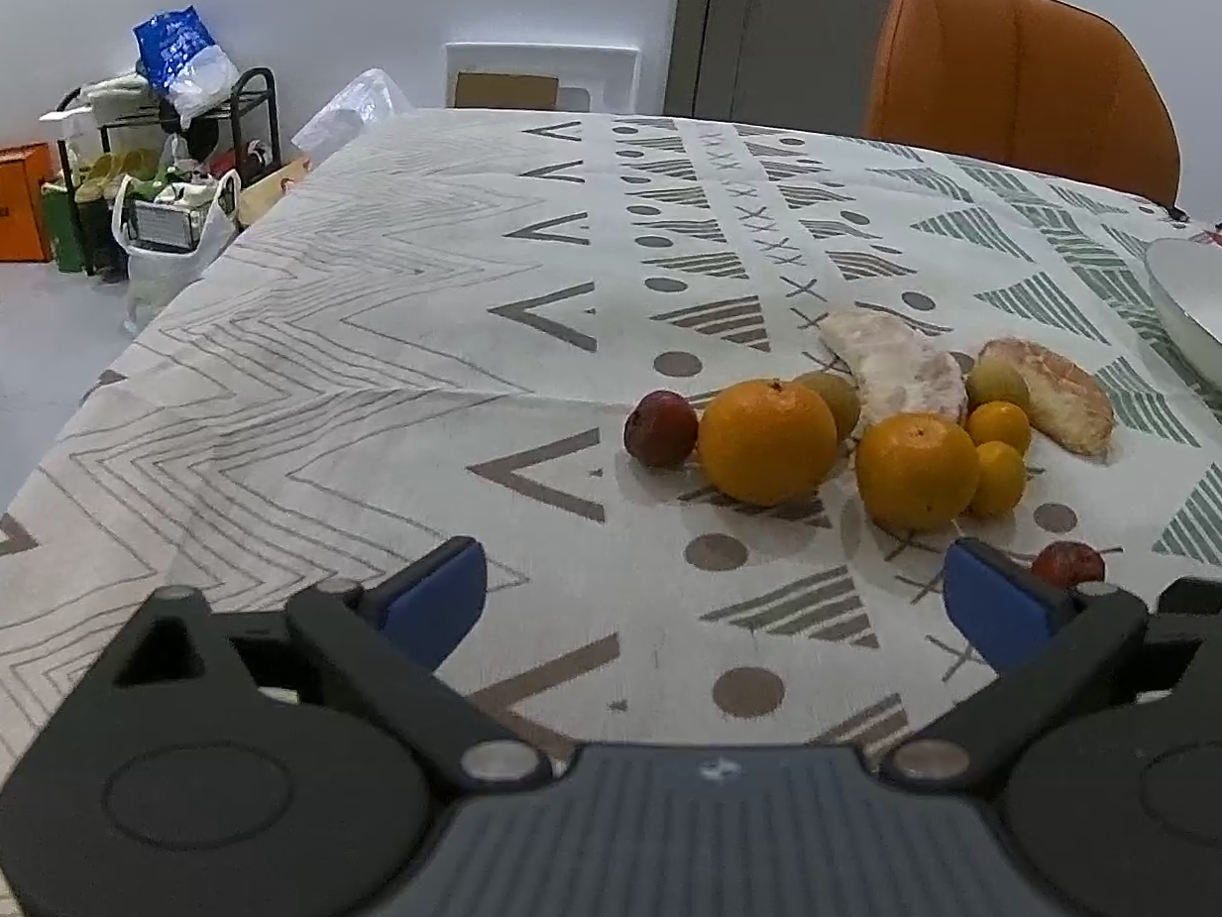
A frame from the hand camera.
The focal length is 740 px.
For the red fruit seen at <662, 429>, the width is 2.2 cm.
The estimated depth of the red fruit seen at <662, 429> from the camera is 22.8 cm.
